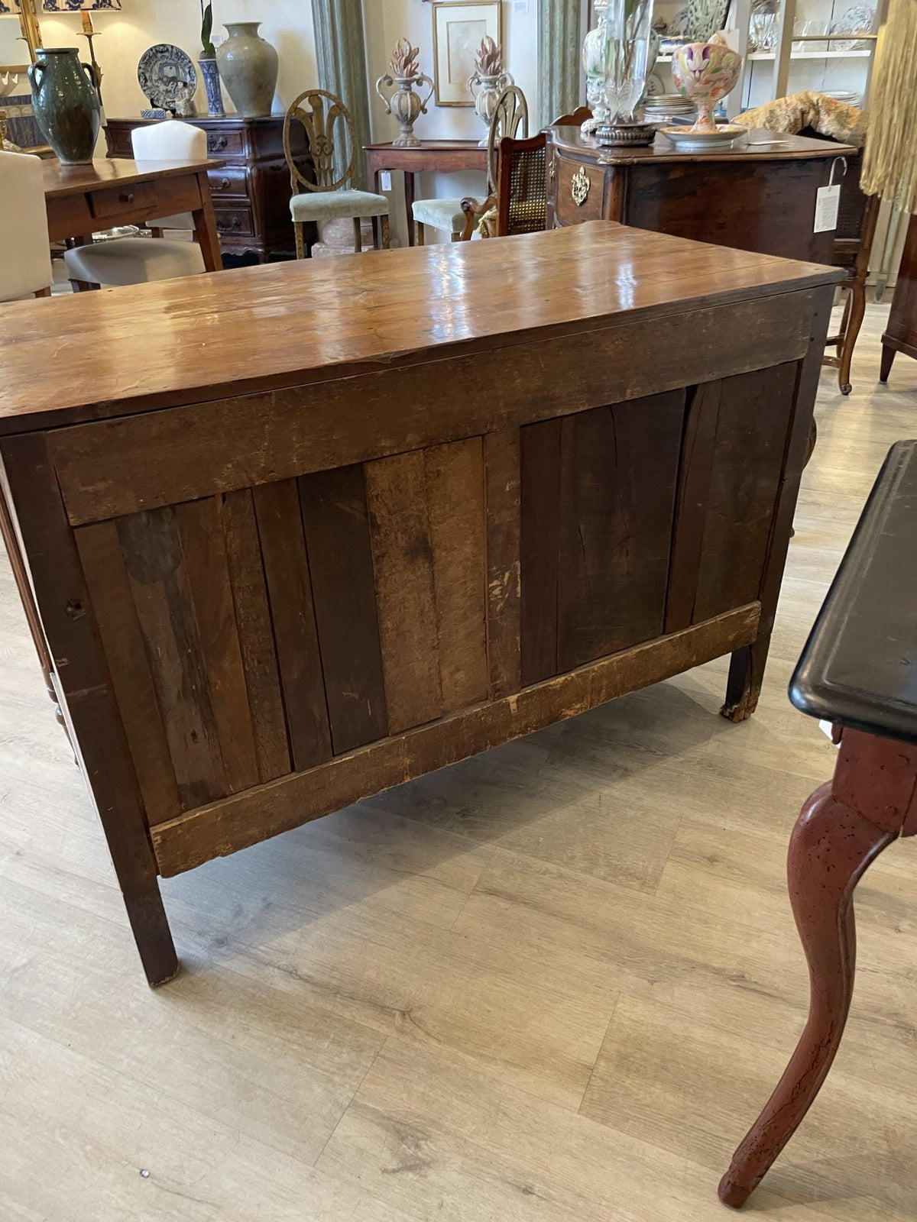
(1) Could you estimate how far the green ceramic vase @ (65, 103) is from the camera, in metres? No need to be exact.
Solution: 4.9m.
(2) What would a ruler say the green ceramic vase @ (65, 103) is, lengthwise, in metres? No need to be exact.
Solution: 0.4m.
(3) Does the green ceramic vase @ (65, 103) measure less than 0.1m from side to side? Reply YES or NO.
Solution: NO.
